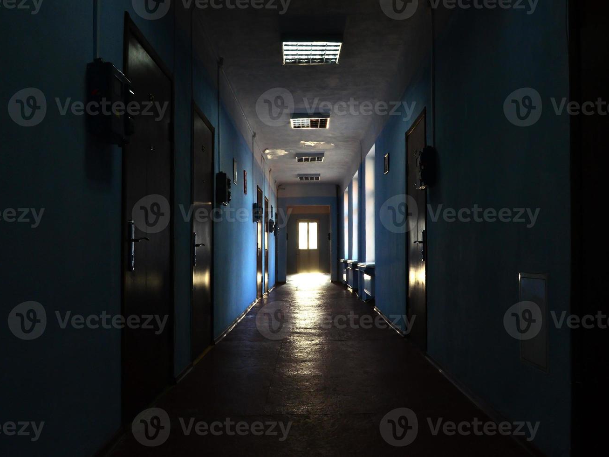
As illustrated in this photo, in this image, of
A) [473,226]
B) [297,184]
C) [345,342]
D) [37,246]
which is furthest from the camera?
[297,184]

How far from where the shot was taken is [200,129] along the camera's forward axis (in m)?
4.28

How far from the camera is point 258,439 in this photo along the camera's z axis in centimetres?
238

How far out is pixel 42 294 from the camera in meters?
1.68

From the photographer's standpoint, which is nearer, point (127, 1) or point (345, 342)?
point (127, 1)

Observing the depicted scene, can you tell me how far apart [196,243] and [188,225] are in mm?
252

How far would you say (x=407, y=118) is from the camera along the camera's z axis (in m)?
5.02

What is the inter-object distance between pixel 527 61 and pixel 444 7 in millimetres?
1616

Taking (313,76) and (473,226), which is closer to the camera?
(473,226)

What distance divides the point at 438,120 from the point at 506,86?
4.46 feet

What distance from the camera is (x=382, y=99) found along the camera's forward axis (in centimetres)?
628

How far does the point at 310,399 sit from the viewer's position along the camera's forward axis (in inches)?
118

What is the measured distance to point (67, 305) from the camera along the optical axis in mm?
1857

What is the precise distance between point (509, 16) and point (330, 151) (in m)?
7.22

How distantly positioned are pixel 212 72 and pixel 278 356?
2.98 meters

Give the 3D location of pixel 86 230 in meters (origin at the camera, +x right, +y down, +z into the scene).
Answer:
(-0.97, 0.01, 2.03)

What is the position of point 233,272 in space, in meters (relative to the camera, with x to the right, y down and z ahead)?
(-0.94, 0.58, 6.05)

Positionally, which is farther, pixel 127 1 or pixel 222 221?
pixel 222 221

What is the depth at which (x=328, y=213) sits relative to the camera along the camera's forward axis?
18897mm

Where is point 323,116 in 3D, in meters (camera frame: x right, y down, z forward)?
(0.29, -1.75, 7.12)

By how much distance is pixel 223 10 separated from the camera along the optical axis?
157 inches

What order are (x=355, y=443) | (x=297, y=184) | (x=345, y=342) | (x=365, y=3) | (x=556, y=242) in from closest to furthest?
(x=556, y=242) → (x=355, y=443) → (x=365, y=3) → (x=345, y=342) → (x=297, y=184)

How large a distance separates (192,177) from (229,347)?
1.79 metres
